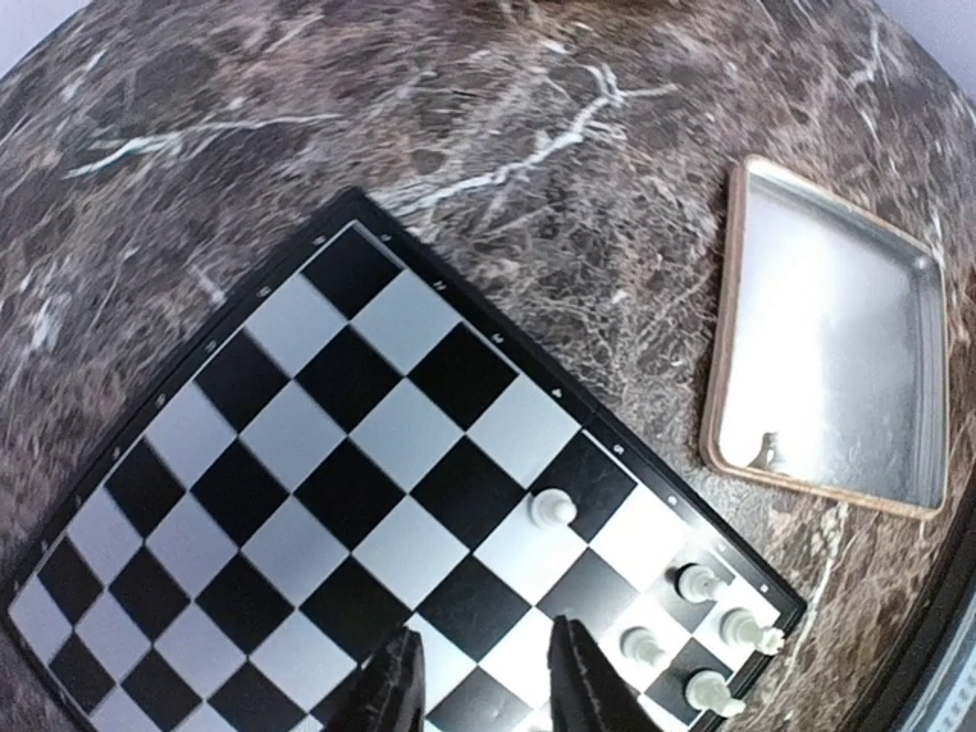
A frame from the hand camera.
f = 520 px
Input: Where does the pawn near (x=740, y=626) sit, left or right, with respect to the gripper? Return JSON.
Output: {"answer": "right"}
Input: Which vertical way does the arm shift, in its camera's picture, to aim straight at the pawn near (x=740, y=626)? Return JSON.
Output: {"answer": "down"}
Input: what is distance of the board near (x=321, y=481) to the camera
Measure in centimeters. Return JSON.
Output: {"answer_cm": 18.9}
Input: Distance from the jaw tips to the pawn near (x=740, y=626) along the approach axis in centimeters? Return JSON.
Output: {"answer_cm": 5.9}
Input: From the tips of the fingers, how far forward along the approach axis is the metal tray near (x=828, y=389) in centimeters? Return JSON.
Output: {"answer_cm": 14.3}
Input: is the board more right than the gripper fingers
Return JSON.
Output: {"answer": false}
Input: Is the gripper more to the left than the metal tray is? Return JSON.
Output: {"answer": true}
